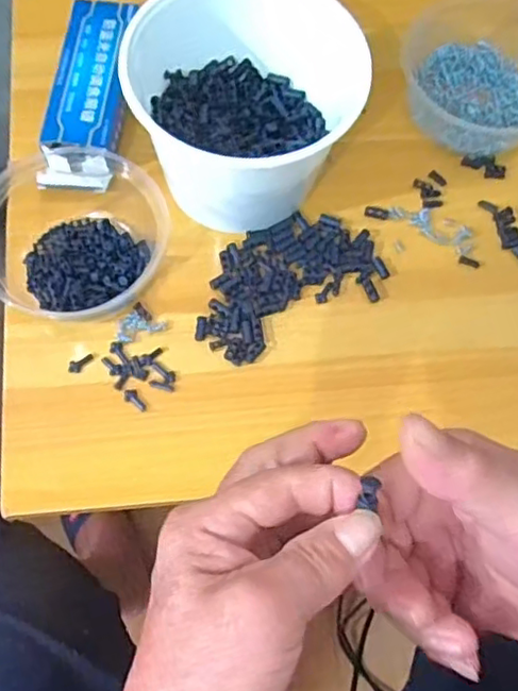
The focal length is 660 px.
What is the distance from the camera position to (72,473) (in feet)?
1.480

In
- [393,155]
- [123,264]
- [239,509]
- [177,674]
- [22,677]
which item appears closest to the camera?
[177,674]

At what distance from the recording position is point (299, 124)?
530mm

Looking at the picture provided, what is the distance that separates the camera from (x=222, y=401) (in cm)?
48.2

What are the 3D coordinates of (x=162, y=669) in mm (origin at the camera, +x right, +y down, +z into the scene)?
(-32, 108, 210)

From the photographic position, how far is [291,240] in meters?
0.529

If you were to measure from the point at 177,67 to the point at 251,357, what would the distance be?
0.230 m

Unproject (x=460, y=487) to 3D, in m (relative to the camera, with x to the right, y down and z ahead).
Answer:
(0.068, 0.049, 0.224)

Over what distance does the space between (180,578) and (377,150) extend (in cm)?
44.2

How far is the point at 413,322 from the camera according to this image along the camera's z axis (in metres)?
0.510

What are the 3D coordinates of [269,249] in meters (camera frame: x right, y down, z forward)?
(0.008, -0.075, 0.526)

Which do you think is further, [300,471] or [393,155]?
[393,155]

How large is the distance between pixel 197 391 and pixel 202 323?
0.053 m

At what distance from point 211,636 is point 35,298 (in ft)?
1.155

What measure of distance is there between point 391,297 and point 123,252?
8.26 inches

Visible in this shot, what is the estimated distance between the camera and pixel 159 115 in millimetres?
501

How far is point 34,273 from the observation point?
49.4 centimetres

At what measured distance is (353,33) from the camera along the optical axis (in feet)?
1.539

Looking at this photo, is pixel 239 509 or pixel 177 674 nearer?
pixel 177 674

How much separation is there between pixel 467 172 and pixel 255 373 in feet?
0.820

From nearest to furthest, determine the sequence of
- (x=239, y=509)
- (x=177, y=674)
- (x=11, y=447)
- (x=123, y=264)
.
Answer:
(x=177, y=674) → (x=239, y=509) → (x=11, y=447) → (x=123, y=264)

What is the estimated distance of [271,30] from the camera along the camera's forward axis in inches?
20.13

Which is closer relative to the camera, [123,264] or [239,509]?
[239,509]
